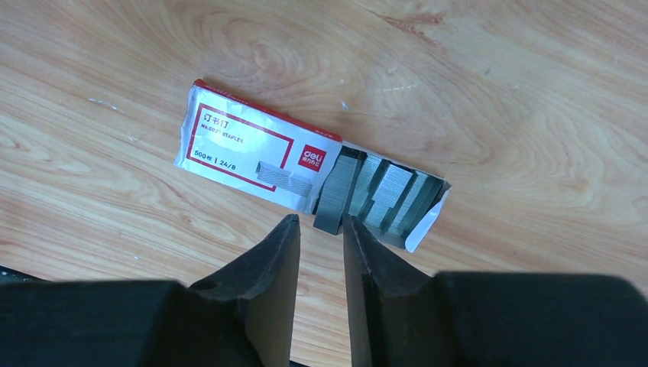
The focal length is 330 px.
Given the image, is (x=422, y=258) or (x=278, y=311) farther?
(x=422, y=258)

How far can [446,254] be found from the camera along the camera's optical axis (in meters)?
0.175

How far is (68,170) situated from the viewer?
0.537ft

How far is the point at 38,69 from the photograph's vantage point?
0.145 m

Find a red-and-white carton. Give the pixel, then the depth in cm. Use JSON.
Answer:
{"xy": [245, 149], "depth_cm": 14.3}

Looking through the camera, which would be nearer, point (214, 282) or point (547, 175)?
point (214, 282)

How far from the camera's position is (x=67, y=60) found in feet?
0.470

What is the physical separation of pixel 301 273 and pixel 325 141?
0.265ft

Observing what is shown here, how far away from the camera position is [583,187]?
0.158 meters

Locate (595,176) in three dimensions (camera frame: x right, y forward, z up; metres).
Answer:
(0.132, 0.156, 0.003)

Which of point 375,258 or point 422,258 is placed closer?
point 375,258

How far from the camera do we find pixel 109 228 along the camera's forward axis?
17.6 cm

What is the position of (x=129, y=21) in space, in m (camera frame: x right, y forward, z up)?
(-0.080, 0.136, 0.067)

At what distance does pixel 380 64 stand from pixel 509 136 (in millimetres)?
69

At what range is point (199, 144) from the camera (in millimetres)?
144

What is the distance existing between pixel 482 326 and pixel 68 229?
0.696 feet

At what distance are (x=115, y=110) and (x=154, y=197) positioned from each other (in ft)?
0.150

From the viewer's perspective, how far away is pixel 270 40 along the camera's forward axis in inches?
5.42
